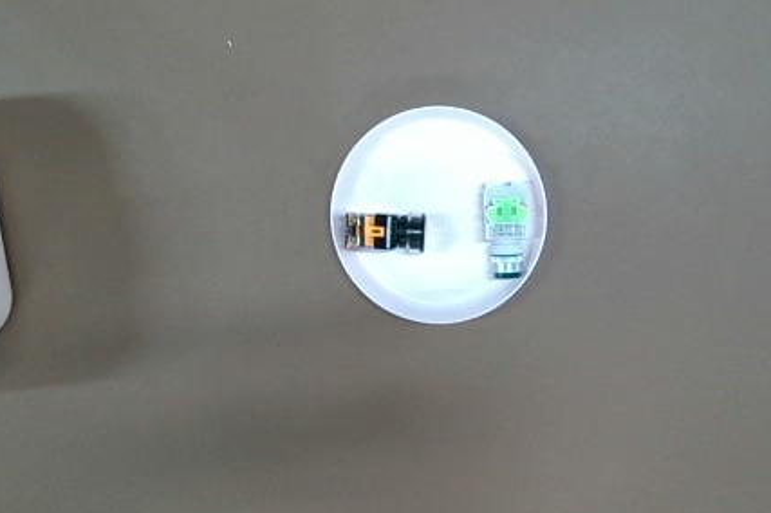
is the small pink plate at (437,298) too wide for a gripper opening of 12 cm?
Yes.
Express, in the camera's frame, the shift needed to bring the small pink plate at (437,298) to the location of the orange switch at (385,233): left/right, up/down, forward/back.
Left 4.2 cm / up 5.4 cm / back 3.7 cm.
